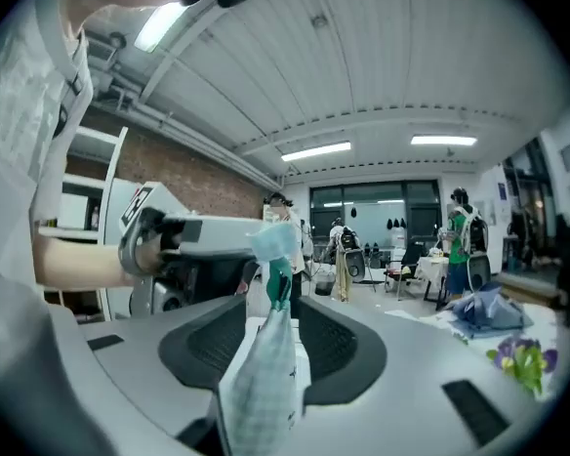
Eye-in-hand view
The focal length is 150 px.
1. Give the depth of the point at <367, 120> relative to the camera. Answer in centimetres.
167.3
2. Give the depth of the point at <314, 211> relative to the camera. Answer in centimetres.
414.3
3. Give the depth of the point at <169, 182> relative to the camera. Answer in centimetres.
175.8
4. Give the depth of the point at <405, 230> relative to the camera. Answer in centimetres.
311.1
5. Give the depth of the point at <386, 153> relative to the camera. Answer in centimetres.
268.9
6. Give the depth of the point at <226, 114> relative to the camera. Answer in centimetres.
180.1
